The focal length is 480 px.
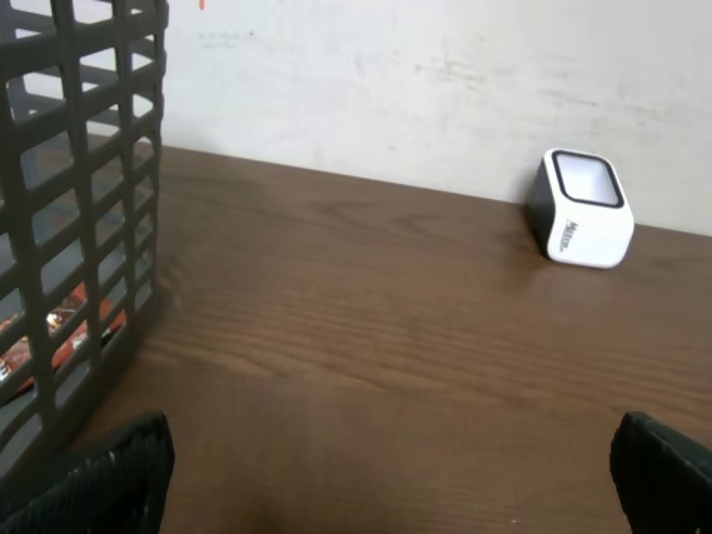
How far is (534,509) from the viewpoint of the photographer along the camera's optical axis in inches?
10.25

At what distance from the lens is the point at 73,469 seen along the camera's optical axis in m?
0.073

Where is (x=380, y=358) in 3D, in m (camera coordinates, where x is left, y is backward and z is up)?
(-0.018, -0.344, -0.065)

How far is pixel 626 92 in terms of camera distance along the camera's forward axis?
1.733 ft

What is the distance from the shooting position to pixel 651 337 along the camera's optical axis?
0.410 m

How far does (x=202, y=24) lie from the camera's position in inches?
20.85

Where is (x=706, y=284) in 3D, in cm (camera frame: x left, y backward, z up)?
(-38.8, -50.4, -1.9)

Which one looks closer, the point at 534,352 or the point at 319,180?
the point at 534,352

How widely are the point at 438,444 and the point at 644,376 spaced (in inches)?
7.69

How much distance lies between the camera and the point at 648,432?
0.078m

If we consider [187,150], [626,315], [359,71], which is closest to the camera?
[626,315]

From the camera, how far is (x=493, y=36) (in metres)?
0.509

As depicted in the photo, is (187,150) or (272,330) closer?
(272,330)

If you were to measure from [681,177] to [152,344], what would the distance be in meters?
0.620

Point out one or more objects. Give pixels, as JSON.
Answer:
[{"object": "orange packet", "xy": [0, 364]}]

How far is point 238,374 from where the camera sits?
1.031 feet

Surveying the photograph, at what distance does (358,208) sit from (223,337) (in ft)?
0.799

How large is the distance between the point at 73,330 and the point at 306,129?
414 millimetres
